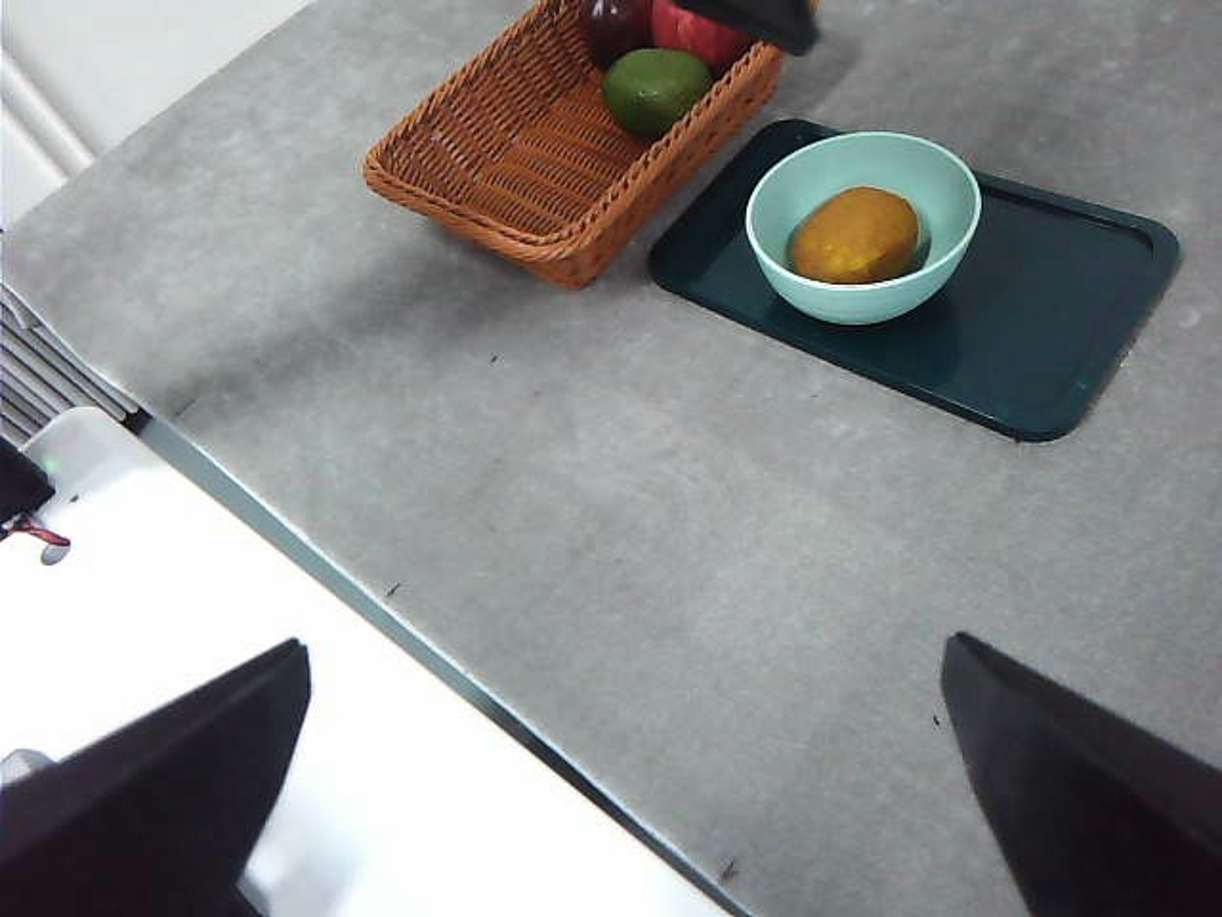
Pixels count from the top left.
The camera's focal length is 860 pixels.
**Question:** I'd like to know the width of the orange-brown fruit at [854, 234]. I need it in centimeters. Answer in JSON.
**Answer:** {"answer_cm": 6.5}

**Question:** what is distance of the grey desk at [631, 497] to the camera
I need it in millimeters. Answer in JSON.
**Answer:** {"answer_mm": 456}

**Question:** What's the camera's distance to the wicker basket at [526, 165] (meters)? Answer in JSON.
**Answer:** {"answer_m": 0.612}

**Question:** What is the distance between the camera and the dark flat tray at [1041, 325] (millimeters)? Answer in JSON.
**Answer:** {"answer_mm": 459}

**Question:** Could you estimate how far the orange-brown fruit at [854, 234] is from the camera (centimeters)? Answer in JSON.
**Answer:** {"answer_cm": 45.8}

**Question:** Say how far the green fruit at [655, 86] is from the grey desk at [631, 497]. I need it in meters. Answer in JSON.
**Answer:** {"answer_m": 0.276}

